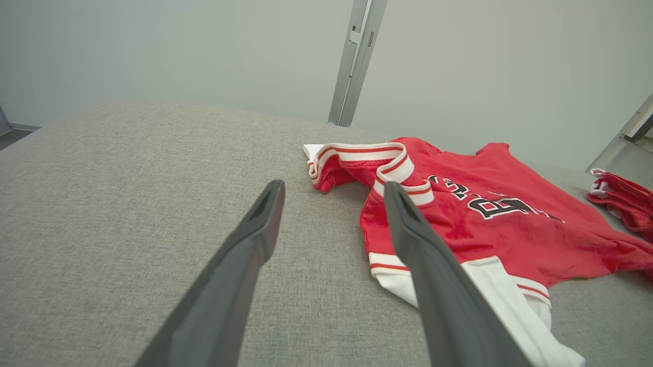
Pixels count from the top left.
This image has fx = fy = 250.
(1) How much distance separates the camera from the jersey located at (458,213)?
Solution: ~0.250 metres
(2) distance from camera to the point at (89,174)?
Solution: ~0.228 metres
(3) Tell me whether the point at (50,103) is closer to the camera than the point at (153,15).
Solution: no
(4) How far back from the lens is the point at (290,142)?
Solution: ~0.339 metres
